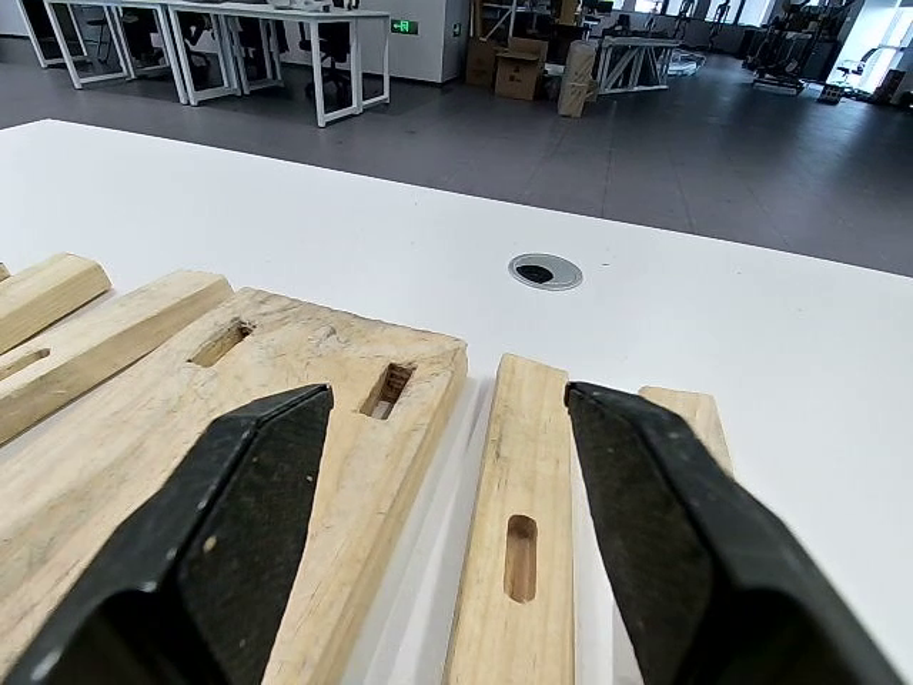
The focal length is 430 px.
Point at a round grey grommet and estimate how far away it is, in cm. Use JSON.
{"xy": [547, 271], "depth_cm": 34.9}
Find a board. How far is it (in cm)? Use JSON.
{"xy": [511, 635], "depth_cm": 12.9}
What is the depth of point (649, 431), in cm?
6.9
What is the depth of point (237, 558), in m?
0.062
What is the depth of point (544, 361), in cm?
26.5
